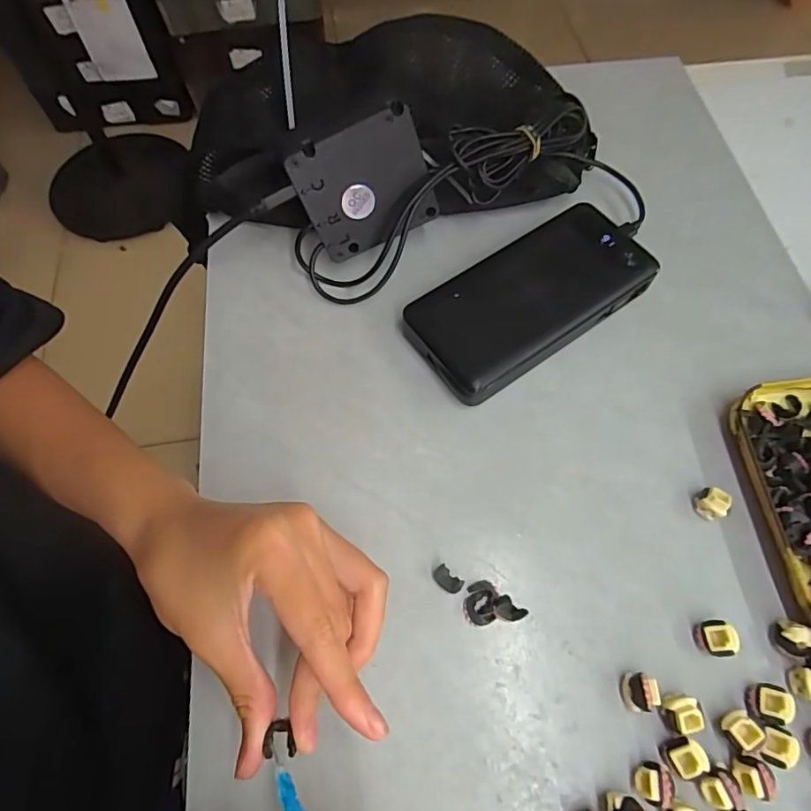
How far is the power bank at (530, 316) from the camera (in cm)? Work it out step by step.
Endpoints: (431, 367), (628, 235)
Actual size ~ 15.1 cm
Apparent size = sqrt((628 - 431)**2 + (367 - 235)**2) = 237 px
Focal length ~ 530 px
Distance = focal length * actual size / apparent size = 530 * 15.1 / 237 = 33.8 cm
